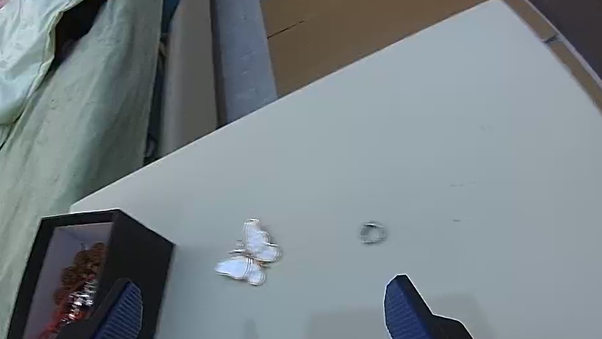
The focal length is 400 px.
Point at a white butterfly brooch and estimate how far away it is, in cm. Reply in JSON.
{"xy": [247, 262], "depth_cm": 25.3}
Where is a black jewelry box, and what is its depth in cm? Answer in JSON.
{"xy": [139, 256], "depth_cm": 25.9}
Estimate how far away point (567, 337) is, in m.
0.135
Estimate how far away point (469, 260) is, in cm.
18.2
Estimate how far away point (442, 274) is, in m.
0.187
